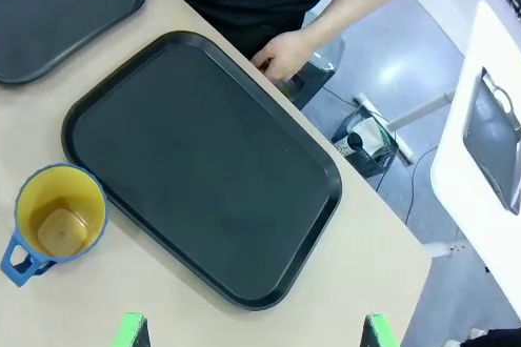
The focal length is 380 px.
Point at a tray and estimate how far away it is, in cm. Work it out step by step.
Position in the image: (187, 144)
Opposite edges: (111, 74), (307, 257)
Size in pixels = √((307 − 111)² + (257 − 74)²) = 268 px
Actual size ≈ 34.4 cm
Distance from the camera = focal length × actual size / size in pixels = 380 × 34.4 / 268 = 48.8 cm
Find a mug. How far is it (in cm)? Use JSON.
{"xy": [61, 202], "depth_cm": 35.4}
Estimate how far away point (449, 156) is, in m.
0.76
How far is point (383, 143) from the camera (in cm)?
183.5
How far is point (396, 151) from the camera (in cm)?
202.0
